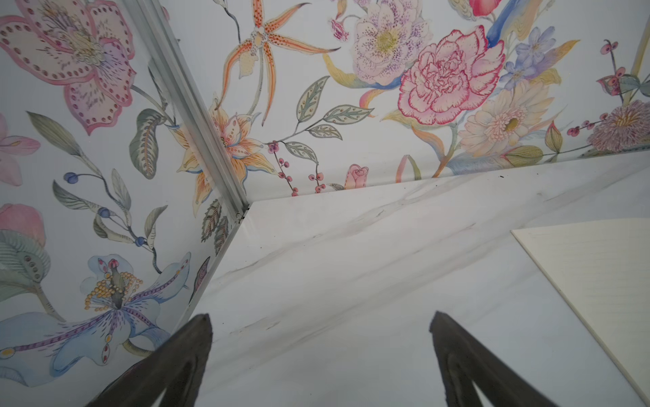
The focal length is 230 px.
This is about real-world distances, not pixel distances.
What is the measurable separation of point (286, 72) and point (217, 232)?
31.7 centimetres

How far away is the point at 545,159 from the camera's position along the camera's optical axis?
426 millimetres

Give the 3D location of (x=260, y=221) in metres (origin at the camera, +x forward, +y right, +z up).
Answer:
(0.440, -0.121, -0.040)

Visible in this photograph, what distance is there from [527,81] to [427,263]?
0.33 metres

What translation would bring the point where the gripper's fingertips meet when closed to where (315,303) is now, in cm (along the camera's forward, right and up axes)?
(18.5, -0.9, -7.0)

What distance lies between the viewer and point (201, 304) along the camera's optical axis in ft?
1.04

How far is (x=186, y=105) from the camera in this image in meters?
0.40

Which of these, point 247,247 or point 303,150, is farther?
point 303,150

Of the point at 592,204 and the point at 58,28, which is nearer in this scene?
the point at 58,28

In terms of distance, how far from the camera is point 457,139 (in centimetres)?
41.9

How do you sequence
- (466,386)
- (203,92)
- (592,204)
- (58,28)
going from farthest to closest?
(203,92), (592,204), (58,28), (466,386)

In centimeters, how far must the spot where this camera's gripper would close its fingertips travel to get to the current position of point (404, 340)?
17.6

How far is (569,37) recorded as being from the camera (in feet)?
1.08

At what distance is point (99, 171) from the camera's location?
27.6 centimetres

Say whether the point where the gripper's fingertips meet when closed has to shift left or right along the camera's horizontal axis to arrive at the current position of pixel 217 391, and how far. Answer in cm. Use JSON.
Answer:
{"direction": "left", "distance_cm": 10.5}

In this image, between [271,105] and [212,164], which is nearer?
[271,105]

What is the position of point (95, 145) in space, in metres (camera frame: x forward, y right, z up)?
(0.274, -0.274, 0.060)

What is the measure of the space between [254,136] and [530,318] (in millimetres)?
466

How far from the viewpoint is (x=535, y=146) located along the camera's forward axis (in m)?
0.41

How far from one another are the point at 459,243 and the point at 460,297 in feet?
0.26

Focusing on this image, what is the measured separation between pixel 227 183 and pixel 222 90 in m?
0.17

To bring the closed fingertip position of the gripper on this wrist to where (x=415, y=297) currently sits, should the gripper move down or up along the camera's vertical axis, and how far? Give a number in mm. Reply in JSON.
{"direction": "down", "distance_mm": 55}

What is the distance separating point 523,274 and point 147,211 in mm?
488

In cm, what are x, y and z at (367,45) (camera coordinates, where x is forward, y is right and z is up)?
(35.8, 7.1, 22.5)

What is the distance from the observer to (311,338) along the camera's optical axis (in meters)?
0.25

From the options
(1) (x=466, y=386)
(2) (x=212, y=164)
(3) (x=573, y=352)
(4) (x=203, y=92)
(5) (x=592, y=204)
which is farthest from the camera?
(2) (x=212, y=164)

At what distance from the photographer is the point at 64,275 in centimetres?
23.5
